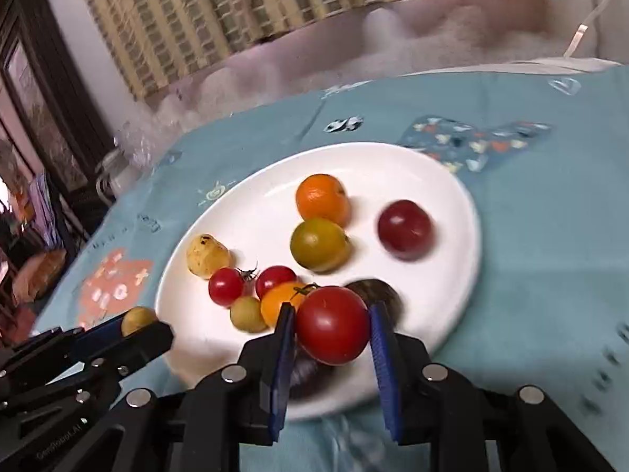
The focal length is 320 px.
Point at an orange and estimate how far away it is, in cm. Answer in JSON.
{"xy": [320, 196], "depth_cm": 24.3}
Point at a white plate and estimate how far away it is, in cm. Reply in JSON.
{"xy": [255, 217], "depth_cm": 31.1}
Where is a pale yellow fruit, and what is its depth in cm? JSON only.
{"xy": [208, 255], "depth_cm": 25.4}
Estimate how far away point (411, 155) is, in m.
0.260
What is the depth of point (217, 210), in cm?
30.9
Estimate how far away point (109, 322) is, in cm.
15.0
